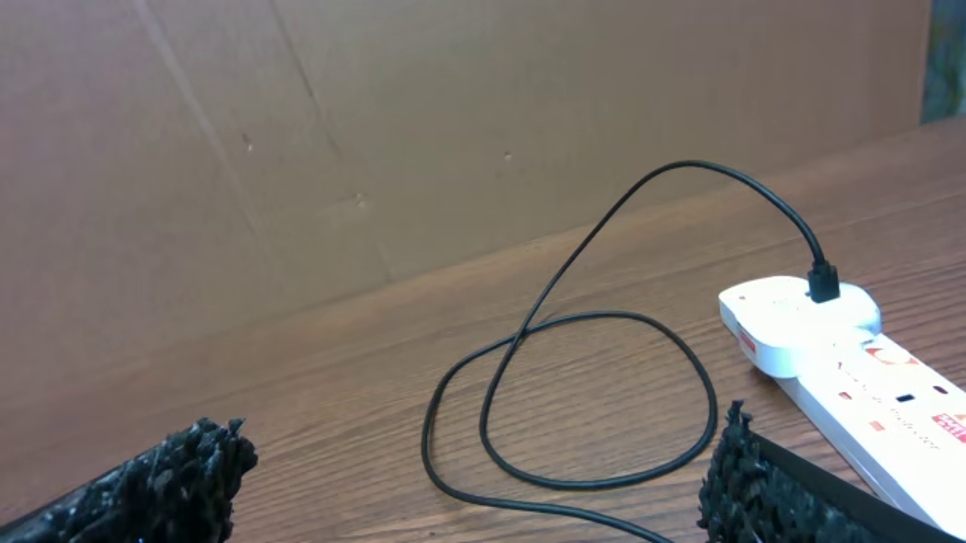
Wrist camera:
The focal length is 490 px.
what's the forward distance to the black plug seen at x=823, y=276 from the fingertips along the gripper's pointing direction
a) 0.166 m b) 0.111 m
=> a) 0.166 m
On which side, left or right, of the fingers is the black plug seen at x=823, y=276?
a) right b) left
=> a) right
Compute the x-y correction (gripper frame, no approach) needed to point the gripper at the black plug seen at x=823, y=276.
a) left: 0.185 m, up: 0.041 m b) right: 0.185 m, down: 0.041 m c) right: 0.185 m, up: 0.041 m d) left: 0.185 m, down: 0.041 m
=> b) right: 0.185 m, down: 0.041 m
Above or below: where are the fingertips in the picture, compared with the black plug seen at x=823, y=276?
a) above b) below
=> b) below
